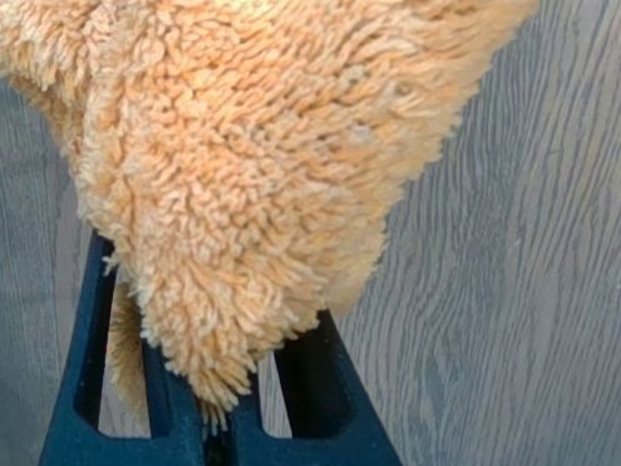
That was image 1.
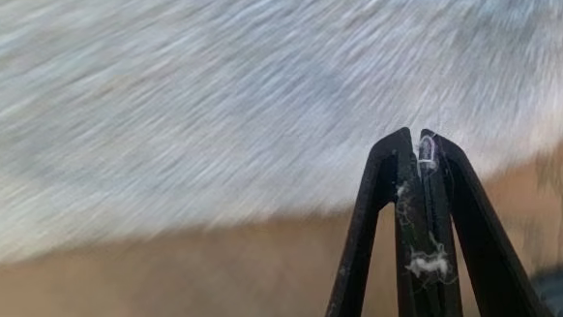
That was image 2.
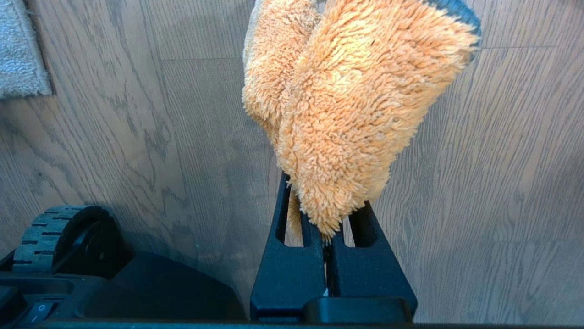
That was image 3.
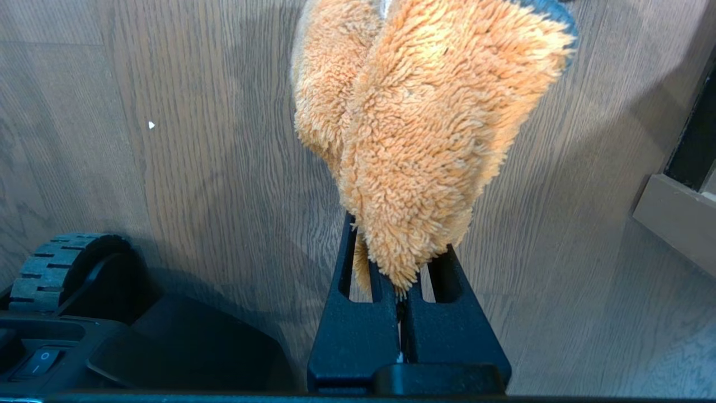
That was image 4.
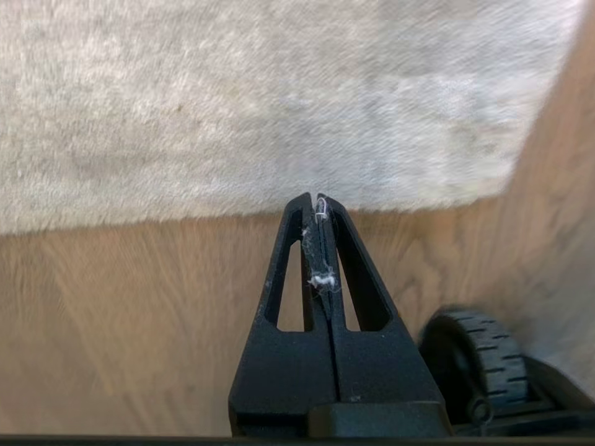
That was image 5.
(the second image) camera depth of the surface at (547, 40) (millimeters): 263
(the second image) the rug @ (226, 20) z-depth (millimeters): 225
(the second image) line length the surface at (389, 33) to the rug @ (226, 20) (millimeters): 61
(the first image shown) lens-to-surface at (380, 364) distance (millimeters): 517
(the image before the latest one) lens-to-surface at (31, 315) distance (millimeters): 332
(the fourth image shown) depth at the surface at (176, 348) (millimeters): 385
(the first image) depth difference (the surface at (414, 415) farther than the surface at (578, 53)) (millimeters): 90
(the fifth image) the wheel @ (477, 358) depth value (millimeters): 468
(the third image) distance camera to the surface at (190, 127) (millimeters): 423
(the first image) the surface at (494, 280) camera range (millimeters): 504
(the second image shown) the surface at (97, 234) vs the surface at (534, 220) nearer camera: surface at (97, 234)
